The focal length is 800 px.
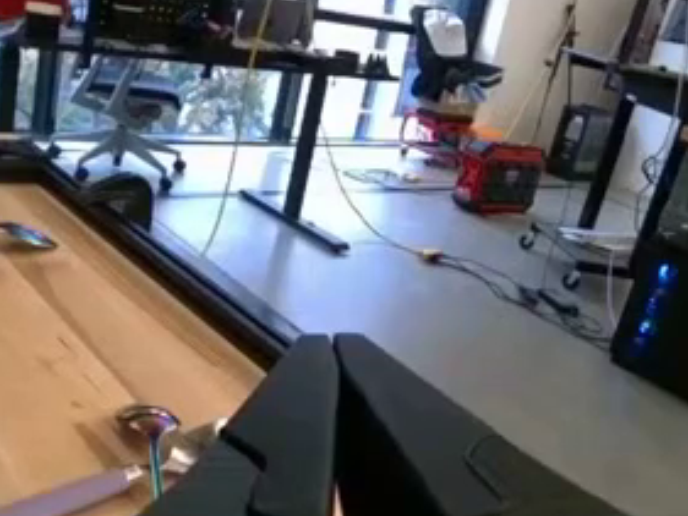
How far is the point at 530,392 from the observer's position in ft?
8.531

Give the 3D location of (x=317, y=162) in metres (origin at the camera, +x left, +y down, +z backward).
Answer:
(0.167, -0.550, -4.564)

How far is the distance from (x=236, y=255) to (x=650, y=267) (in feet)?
4.954

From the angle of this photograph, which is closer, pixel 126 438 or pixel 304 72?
pixel 126 438

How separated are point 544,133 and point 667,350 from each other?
3.201 metres

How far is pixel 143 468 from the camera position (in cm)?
39.1

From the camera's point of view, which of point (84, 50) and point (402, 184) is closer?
point (84, 50)

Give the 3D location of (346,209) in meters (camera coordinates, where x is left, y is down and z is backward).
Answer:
(0.000, -0.249, -4.024)

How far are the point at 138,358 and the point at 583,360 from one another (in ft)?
8.676

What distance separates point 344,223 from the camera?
12.352 feet

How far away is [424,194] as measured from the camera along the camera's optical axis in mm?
4630

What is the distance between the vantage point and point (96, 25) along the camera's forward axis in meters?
2.263

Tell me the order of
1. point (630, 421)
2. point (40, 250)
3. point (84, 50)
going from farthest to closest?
point (630, 421) → point (84, 50) → point (40, 250)

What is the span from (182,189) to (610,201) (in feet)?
7.318

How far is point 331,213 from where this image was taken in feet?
12.742

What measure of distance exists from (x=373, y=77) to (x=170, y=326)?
9.601ft

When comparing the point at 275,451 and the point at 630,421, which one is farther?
the point at 630,421

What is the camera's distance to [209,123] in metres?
4.041

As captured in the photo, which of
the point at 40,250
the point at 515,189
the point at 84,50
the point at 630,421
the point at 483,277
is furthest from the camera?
the point at 515,189

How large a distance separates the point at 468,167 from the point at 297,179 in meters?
1.235

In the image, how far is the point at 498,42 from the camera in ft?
17.472

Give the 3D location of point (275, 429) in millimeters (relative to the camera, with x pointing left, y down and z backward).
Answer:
(7, 16, -75)

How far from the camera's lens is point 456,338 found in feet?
9.398
